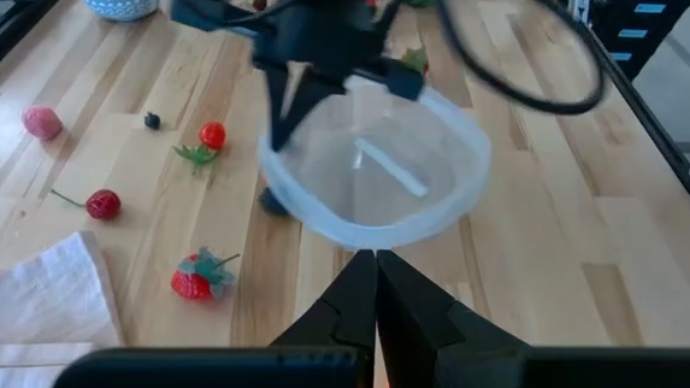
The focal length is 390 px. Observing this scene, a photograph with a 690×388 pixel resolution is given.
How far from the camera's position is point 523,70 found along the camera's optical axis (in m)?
0.48

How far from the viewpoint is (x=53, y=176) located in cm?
34.9

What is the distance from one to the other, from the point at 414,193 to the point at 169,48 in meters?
0.36

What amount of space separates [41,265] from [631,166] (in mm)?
525

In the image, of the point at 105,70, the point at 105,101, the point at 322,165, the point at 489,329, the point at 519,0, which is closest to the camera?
the point at 489,329

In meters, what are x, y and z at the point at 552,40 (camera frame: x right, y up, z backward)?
(0.283, 0.210, -0.532)

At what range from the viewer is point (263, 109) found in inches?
16.46

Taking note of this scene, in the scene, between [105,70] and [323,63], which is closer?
[323,63]

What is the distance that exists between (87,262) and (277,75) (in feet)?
0.64

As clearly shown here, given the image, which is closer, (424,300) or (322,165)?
(424,300)

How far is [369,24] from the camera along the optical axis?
0.25m

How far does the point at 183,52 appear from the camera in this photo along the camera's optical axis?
0.48m

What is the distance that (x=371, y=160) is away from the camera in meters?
0.37

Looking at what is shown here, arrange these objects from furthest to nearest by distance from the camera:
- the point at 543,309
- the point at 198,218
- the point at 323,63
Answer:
the point at 198,218, the point at 543,309, the point at 323,63

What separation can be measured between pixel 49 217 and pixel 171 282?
134 mm

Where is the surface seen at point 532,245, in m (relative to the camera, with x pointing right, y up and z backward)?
(0.157, -0.043, -0.322)

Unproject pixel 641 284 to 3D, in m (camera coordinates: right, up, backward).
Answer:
(0.234, -0.072, -0.303)

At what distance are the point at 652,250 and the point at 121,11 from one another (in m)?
0.64

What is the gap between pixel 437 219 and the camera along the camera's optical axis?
1.042 ft

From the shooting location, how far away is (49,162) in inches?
14.19

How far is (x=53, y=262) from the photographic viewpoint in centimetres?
28.4

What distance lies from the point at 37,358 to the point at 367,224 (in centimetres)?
24.5

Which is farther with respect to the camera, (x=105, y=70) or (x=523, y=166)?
(x=105, y=70)
